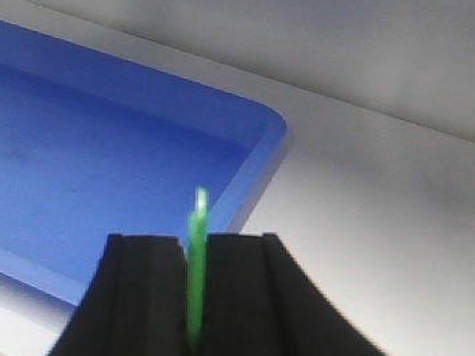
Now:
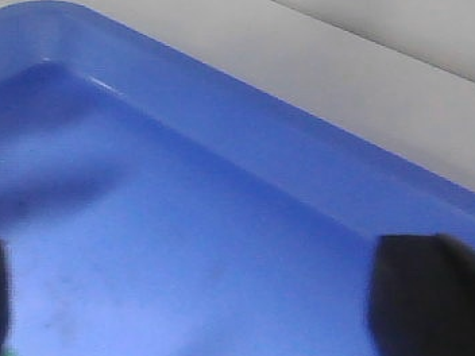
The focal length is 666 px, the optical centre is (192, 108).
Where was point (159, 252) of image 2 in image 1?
[54, 127]
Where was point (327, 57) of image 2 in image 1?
[131, 50]
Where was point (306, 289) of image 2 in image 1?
[135, 137]
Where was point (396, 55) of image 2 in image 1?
[171, 49]
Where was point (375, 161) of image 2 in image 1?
[164, 78]
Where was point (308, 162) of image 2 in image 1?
[129, 84]
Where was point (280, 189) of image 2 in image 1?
[114, 102]
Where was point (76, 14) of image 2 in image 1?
out of view
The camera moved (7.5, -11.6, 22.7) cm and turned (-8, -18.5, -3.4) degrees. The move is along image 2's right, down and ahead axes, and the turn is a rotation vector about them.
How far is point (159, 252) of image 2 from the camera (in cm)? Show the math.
Match in image 1: (54, 127)
Lens distortion: small
Corrected for the turn = (54, 127) rotated by (8, 18.5, 3.4) degrees = (273, 32)
Parallax in y = 32 - 252 = -220 px
Pixels from centre = 32 - 108 = -76 px
Depth = (focal length × move down - pixels from centre × move ahead) / parallax = (666 × (-11.6) - (-76) × 22.7) / (-220) = (-7725.6 - (-1725.2)) / (-220) = -6000.4 / (-220) = 27.3 cm
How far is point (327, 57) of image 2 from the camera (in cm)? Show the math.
Match in image 1: (131, 50)
Lens distortion: small
Corrected for the turn = (131, 50) rotated by (8, 18.5, 3.4) degrees = (357, -46)
Parallax in y = -46 - 57 = -103 px
Pixels from centre = -46 - 108 = -154 px
Depth = (focal length × move down - pixels from centre × move ahead) / parallax = (666 × (-11.6) - (-154) × 22.7) / (-103) = (-7725.6 - (-3495.8)) / (-103) = -4229.8 / (-103) = 41.1 cm
